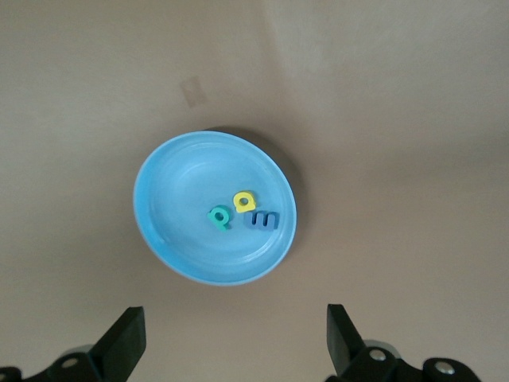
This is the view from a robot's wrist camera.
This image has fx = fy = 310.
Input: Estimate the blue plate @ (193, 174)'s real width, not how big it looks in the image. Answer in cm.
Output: 19.6 cm
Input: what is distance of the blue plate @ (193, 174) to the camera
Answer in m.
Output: 0.372 m
